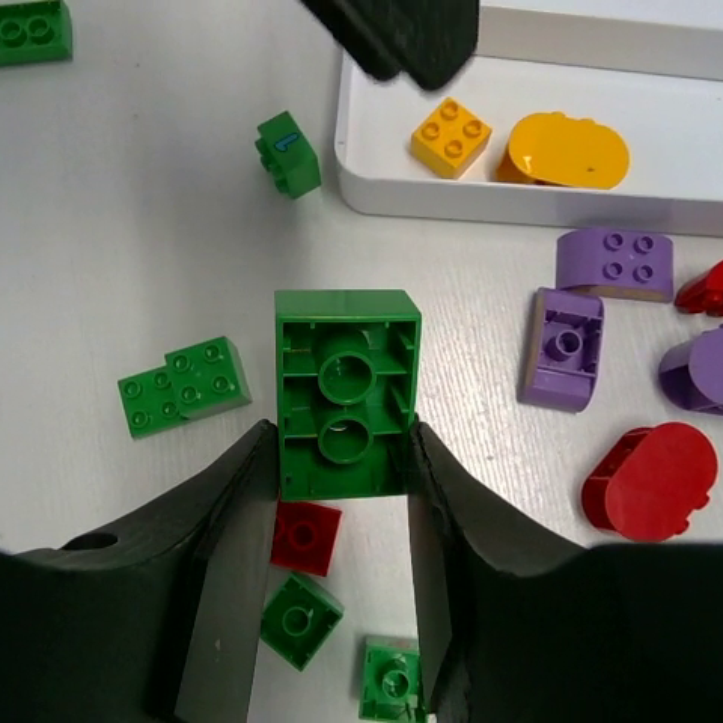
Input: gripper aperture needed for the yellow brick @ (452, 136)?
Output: 0.035 m
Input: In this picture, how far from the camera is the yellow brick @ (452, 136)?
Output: 0.318 m
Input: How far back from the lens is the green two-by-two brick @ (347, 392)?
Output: 0.133 m
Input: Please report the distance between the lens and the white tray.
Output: 0.298 m
